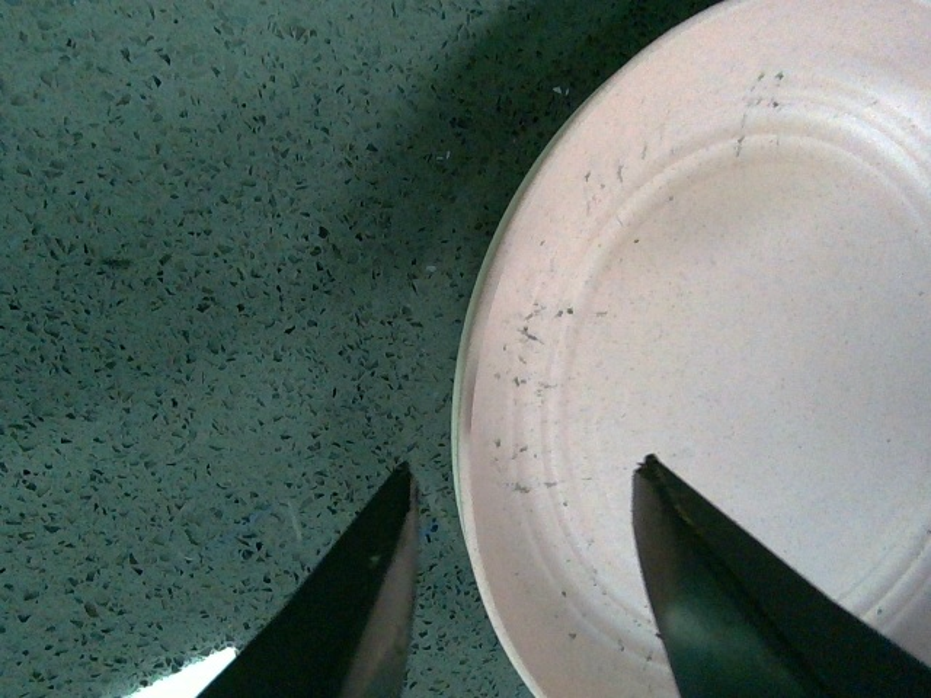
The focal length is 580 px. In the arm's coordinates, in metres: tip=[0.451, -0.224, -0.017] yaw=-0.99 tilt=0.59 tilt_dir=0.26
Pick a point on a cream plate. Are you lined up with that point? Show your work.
Cream plate: pixel (703, 291)
Going straight down, the gripper lands at: (466, 451)
Error right in the image ~ 0.077 m
Error up in the image ~ 0.045 m
Image right, in the arm's axes = (cos(yaw), sin(yaw)) = (cos(-0.99), sin(-0.99)) = (0.549, -0.836)
Image up, in the arm's axes = (-sin(yaw), cos(yaw)) = (0.836, 0.549)
Move = error right * image right + error up * image up = 0.077 * (0.549, -0.836) + 0.045 * (0.836, 0.549) = (0.080, -0.040) m
New position = tip + move = (0.451, -0.224) + (0.080, -0.040) = (0.531, -0.264) m
Length of the move = sqrt(0.080**2 + (-0.040)**2) = 0.089 m
Lined up (within 0.02 m)? 0.089 >= 0.02, so no
